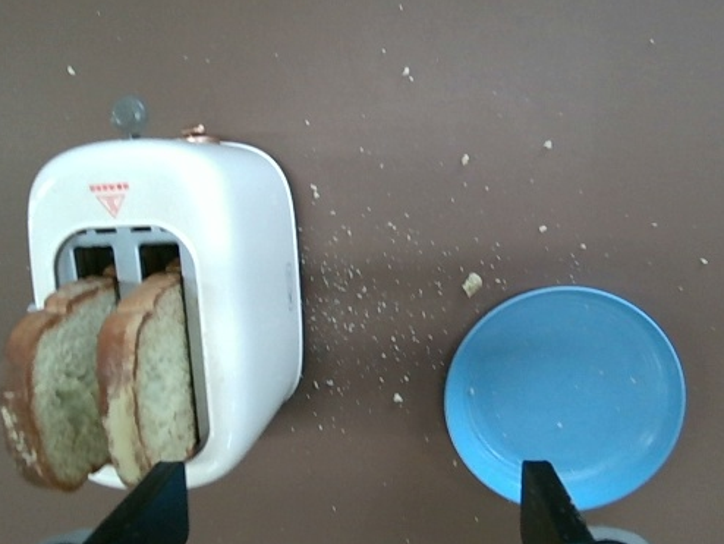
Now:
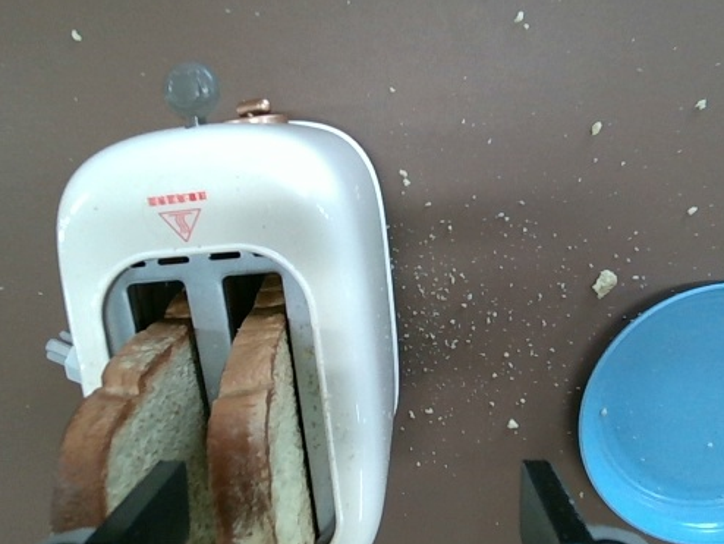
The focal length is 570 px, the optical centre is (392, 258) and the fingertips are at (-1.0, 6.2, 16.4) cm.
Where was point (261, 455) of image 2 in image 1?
[131, 346]
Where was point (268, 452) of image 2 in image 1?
[138, 347]
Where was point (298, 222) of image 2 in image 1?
[190, 207]
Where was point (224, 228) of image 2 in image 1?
[140, 209]
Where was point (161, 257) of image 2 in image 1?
[97, 228]
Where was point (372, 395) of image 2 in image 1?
[249, 342]
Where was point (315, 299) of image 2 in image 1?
[199, 263]
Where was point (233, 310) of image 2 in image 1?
[149, 269]
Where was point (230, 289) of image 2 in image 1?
[148, 255]
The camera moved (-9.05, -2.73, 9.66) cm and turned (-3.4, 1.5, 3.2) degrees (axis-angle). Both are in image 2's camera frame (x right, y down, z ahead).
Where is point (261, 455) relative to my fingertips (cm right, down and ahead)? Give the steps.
Same point in image 1: (131, 346)
Lens distortion: small
Corrected for the turn = (131, 346) rotated by (3.4, -1.5, -3.2) degrees = (119, 327)
Parallax in x = 119 - 261 = -142 px
Pixels from centre = 119 - 392 = -273 px
Depth = (focal length × move right - pixels from centre × move ahead) / parallax = (570 × (-9.05) - (-273) × 9.66) / (-142) = (-5158.5 - (-2637.18)) / (-142) = -2521.32 / (-142) = 17.8 cm
Right of the camera = (x - centre x) × depth / focal length = (261 - 392) × 17.8 / 570 = -4.1 cm
Down from the camera = (y - centre y) × depth / focal length = (455 - 258) × 17.8 / 570 = 6.2 cm
From the fingertips = (right, down, depth) - fingertips = (-4.1, 6.2, 17.8) - (-1.0, 6.2, 16.4) = (-3.1, 0.0, 1.4) cm
Between the fingers? maybe
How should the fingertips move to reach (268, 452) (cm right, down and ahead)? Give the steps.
Same point in image 1: (138, 347)
Lens distortion: small
Corrected for the turn = (138, 347) rotated by (3.4, -1.5, -3.2) degrees = (127, 328)
Parallax in x = 127 - 268 = -141 px
Pixels from centre = 127 - 392 = -265 px
Depth = (focal length × move right - pixels from centre × move ahead) / parallax = (570 × (-9.05) - (-265) × 9.66) / (-141) = (-5158.5 - (-2559.9)) / (-141) = -2598.6 / (-141) = 18.4 cm
Right of the camera = (x - centre x) × depth / focal length = (268 - 392) × 18.4 / 570 = -4.0 cm
Down from the camera = (y - centre y) × depth / focal length = (452 - 258) × 18.4 / 570 = 6.3 cm
From the fingertips = (right, down, depth) - fingertips = (-4.0, 6.3, 18.4) - (-1.0, 6.2, 16.4) = (-3.0, 0.1, 2.0) cm
Between the fingers? no
